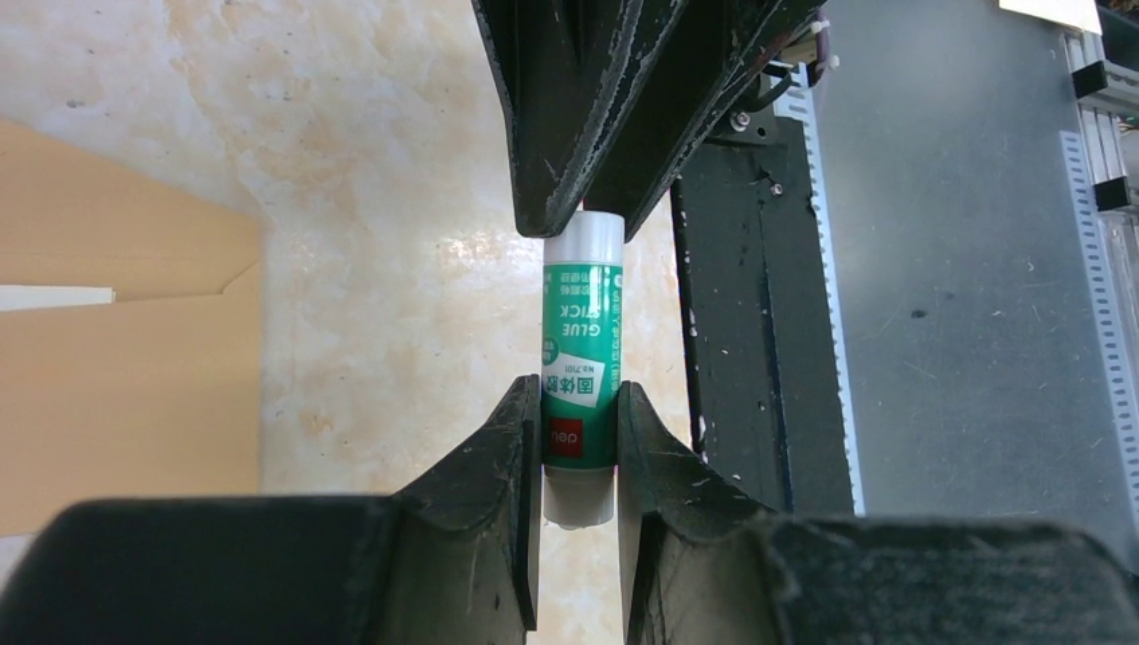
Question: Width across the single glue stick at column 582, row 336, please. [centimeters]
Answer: 1.9 centimeters

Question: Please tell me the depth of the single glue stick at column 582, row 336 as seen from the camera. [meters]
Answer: 0.133 meters

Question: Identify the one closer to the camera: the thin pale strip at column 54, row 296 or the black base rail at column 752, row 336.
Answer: The thin pale strip

